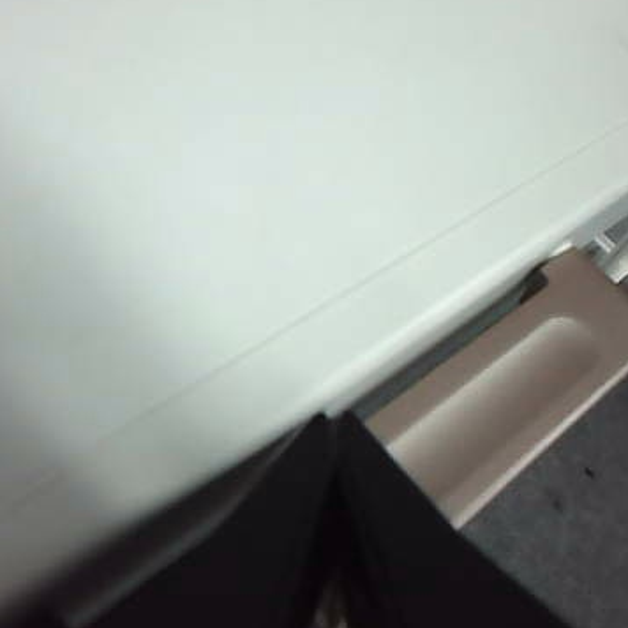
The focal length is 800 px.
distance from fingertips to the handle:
4.1 cm.
